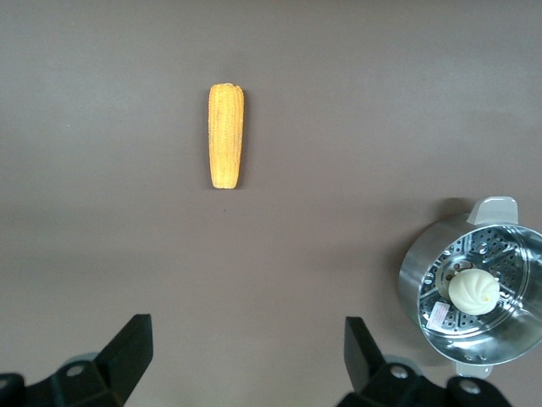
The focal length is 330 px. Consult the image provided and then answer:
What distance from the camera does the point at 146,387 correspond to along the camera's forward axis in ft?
2.00

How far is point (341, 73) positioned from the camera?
1.668 ft

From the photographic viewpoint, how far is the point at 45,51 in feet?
1.59

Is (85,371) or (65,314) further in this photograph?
(65,314)

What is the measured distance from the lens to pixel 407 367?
0.11m

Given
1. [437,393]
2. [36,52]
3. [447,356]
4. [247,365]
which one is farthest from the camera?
[247,365]

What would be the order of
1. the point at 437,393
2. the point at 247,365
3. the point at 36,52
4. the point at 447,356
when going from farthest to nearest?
the point at 247,365
the point at 447,356
the point at 36,52
the point at 437,393

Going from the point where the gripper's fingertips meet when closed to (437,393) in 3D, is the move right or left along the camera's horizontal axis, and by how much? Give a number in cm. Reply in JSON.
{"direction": "right", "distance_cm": 6.2}

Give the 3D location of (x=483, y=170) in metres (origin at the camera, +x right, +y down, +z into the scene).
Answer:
(0.356, -0.057, 0.549)

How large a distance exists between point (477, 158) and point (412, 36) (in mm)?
228

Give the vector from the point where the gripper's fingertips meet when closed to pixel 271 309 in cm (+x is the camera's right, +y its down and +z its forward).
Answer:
(0.8, 12.8, 42.3)

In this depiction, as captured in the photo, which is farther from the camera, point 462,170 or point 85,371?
point 462,170

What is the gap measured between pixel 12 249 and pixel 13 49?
317mm

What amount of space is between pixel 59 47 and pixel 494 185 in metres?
0.73

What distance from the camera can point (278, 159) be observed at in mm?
533

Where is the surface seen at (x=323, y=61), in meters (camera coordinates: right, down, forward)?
(0.077, -0.221, 0.504)

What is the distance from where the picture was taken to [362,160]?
538 millimetres

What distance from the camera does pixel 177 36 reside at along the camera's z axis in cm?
48.9

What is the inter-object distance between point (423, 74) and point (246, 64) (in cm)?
28.0

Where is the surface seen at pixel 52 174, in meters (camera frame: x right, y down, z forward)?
(-0.355, -0.049, 0.523)

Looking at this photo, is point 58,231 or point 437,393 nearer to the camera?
point 437,393

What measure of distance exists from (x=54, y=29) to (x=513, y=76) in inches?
27.97

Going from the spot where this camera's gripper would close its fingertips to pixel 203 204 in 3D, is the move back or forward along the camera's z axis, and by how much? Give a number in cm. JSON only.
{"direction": "forward", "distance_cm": 37.9}

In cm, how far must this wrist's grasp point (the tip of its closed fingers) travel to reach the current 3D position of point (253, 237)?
39.5

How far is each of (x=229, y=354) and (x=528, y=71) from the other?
2.276ft

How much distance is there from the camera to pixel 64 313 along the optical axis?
0.57m

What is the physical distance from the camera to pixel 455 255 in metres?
0.58
